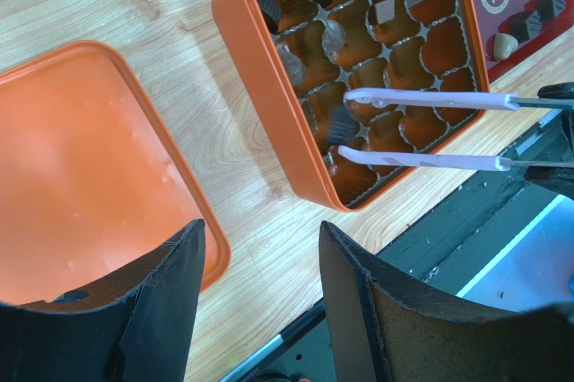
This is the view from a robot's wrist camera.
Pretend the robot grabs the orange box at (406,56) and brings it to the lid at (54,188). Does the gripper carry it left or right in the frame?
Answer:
left
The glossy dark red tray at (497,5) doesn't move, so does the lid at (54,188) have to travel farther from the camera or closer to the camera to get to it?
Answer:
farther
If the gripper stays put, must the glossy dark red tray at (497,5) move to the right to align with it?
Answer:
no
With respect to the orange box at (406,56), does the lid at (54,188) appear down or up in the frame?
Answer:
down
